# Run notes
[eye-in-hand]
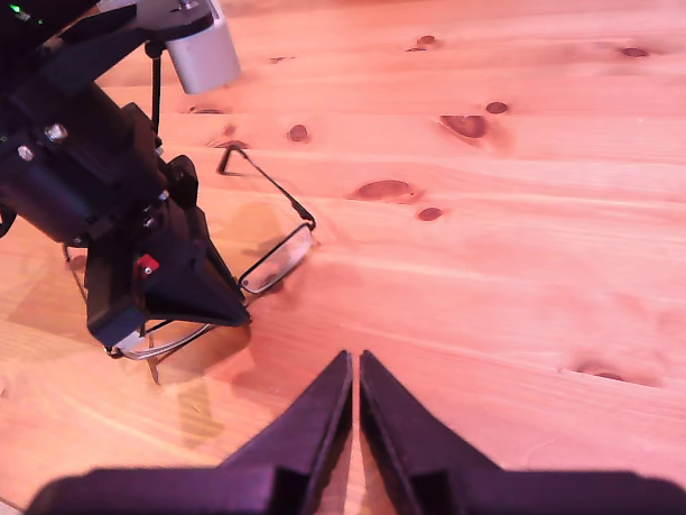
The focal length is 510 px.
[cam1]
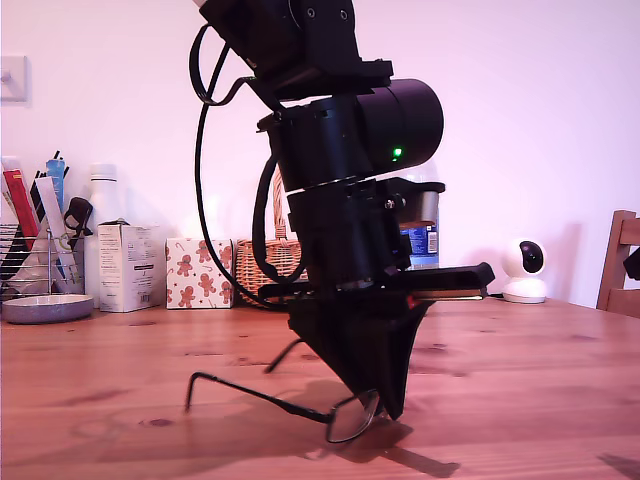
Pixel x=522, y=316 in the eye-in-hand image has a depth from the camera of 9.6 inches.
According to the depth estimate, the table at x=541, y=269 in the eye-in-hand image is 10.2 inches from the camera.
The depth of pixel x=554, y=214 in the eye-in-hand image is 11.1 inches.
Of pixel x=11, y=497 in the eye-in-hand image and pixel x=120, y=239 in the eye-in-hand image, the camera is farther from pixel x=11, y=497 in the eye-in-hand image.
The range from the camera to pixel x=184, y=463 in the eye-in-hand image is 9.4 inches.
